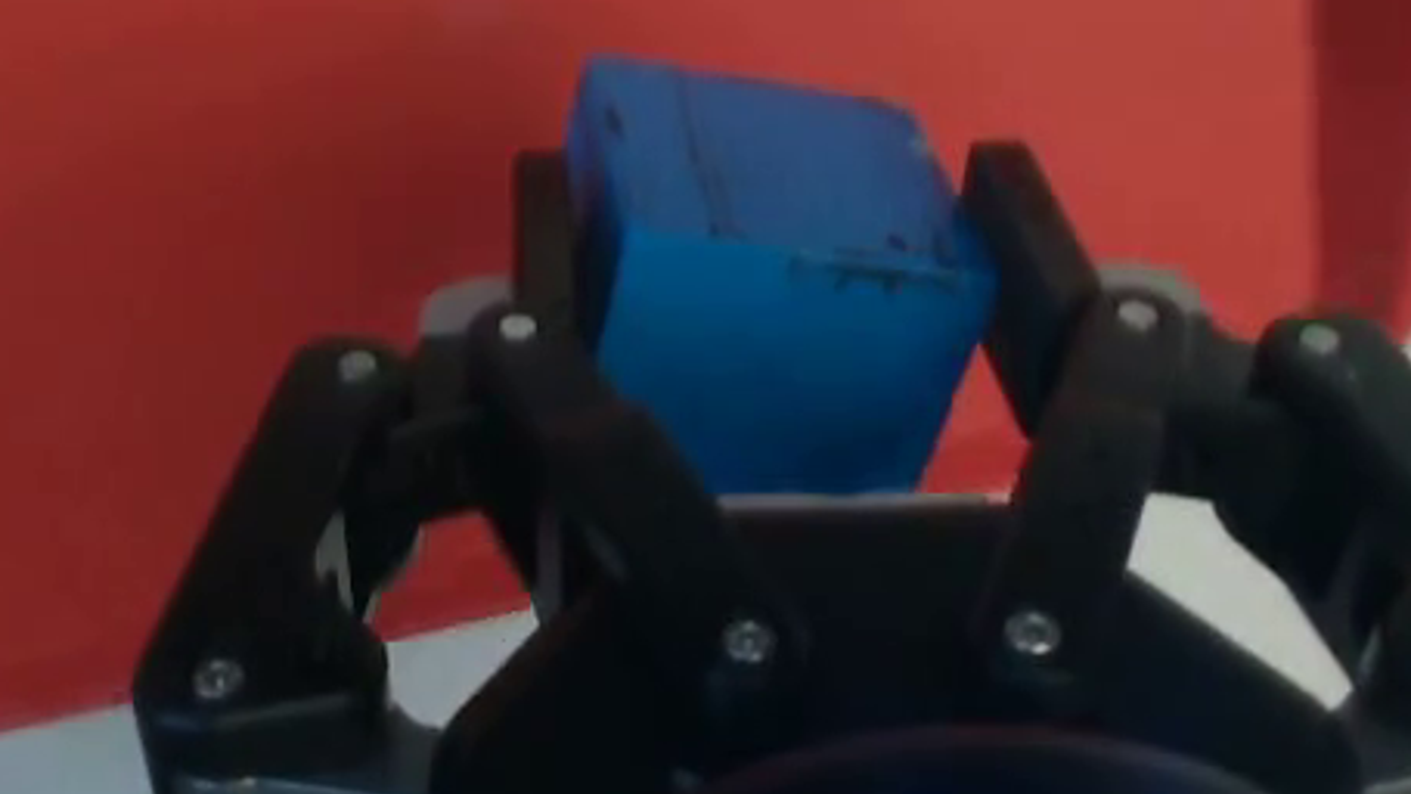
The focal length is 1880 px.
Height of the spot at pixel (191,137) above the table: 0.0 centimetres
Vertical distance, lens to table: 35.7 centimetres
